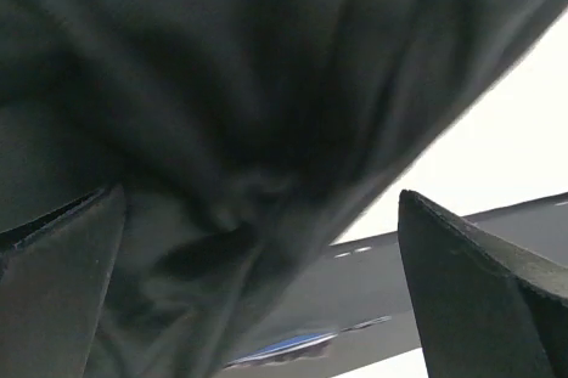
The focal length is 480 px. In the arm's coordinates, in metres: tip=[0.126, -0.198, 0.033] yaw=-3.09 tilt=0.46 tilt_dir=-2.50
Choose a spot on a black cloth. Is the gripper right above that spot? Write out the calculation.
Black cloth: at (235, 34)
Spot straight below the gripper: (239, 161)
Error right in the image ~ 0.001 m
Error up in the image ~ 0.046 m
Image right, in the arm's axes = (cos(yaw), sin(yaw)) = (cos(-3.09), sin(-3.09)) = (-0.999, -0.052)
Image up, in the arm's axes = (-sin(yaw), cos(yaw)) = (0.052, -0.999)
Move = error right * image right + error up * image up = 0.001 * (-0.999, -0.052) + 0.046 * (0.052, -0.999) = (0.001, -0.046) m
New position = tip + move = (0.126, -0.198) + (0.001, -0.046) = (0.127, -0.244) m
Distance to move = sqrt(0.001**2 + (-0.046)**2) = 0.046 m
Lined up (within 0.02 m)? 0.046 >= 0.02, so no
